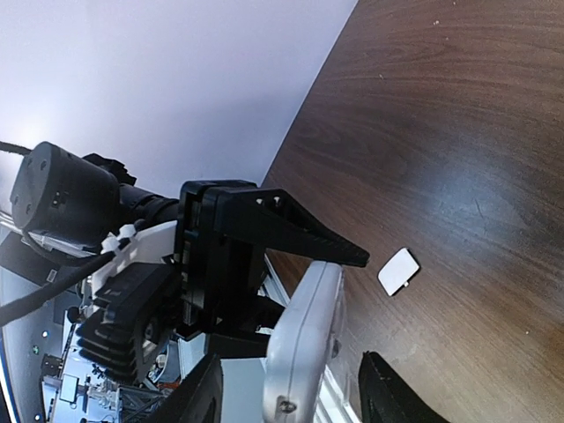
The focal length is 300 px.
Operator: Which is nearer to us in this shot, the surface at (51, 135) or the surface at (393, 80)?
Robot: the surface at (393, 80)
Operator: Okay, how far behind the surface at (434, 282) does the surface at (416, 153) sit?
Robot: 79 mm
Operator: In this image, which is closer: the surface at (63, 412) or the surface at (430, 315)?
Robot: the surface at (430, 315)
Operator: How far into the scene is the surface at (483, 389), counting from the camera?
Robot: 186 mm
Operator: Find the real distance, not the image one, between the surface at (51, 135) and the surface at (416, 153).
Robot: 819 mm
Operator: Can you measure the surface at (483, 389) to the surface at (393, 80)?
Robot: 444 mm
